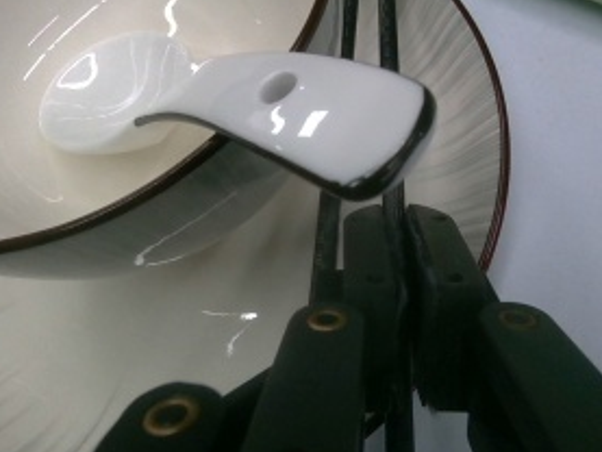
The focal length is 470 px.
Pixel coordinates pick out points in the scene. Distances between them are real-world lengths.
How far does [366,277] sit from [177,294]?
80 mm

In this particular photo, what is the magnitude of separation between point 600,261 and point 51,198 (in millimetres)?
153

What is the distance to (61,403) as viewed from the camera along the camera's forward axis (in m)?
0.13

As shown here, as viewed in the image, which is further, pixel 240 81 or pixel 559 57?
pixel 559 57

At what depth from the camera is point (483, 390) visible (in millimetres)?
66

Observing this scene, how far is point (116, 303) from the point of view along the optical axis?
0.14 m

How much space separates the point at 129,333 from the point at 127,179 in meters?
0.04

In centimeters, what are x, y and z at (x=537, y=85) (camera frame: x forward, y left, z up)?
(14.7, -7.8, 4.6)

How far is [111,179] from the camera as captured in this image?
0.449ft

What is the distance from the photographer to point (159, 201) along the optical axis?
0.08m

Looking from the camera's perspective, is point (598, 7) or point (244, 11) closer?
point (244, 11)

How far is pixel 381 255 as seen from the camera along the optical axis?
0.08 meters

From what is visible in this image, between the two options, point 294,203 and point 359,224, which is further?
point 294,203

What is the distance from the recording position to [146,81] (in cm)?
13.8

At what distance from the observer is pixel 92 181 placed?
13.7 cm

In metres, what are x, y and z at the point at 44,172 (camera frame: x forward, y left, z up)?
(0.136, 0.070, 0.015)

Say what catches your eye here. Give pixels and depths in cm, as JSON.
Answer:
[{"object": "plate", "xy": [477, 129], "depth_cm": 11.7}, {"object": "white spoon", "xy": [248, 101], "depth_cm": 6.5}, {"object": "chopsticks", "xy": [390, 27], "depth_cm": 13.3}]
